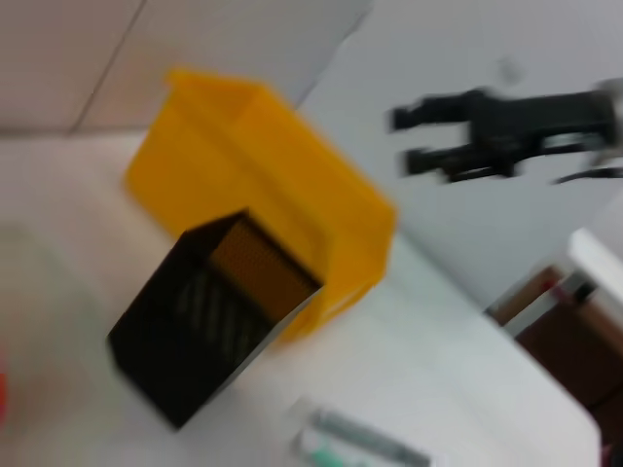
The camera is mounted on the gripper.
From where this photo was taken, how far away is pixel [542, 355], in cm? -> It's about 244.9 centimetres away.
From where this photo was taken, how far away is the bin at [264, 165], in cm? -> It's about 43.3 centimetres away.
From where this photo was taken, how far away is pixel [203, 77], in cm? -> It's about 48.1 centimetres away.
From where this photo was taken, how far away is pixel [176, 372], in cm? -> It's about 34.3 centimetres away.
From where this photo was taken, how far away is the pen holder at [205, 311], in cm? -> It's about 32.6 centimetres away.
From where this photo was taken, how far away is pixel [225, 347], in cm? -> It's about 32.6 centimetres away.
